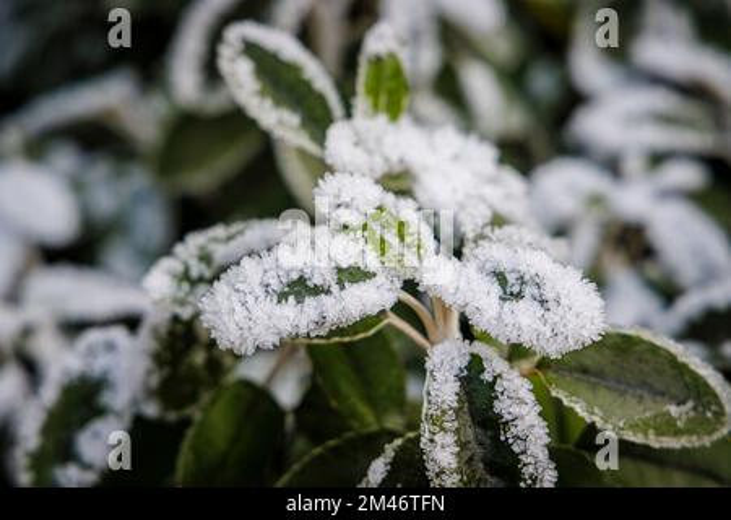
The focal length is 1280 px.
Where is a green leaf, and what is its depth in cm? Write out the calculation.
Pixel: (481, 421)
Endpoints: (437, 345), (517, 485)
Apparent span = √((517 - 437)² + (485 - 345)²) = 161 px
Real span ≈ 3.2 cm
Depth = focal length · real span / apparent span = 1280 · 3.2 / 161 = 25.4 cm
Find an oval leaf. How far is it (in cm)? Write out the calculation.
Pixel: (233, 439)
Endpoints: (190, 485), (270, 397)
Apparent span = √((270 - 190)² + (485 - 397)²) = 119 px
Real span ≈ 2.9 cm
Depth = focal length · real span / apparent span = 1280 · 2.9 / 119 = 31.2 cm
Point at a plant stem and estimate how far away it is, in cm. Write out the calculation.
Pixel: (421, 314)
Endpoints: (403, 291), (437, 337)
Apparent span = √((437 - 403)² + (337 - 291)²) = 57 px
Real span ≈ 1.2 cm
Depth = focal length · real span / apparent span = 1280 · 1.2 / 57 = 26.9 cm
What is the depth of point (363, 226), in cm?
25.2
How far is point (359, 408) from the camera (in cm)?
30.2
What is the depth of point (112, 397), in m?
0.33
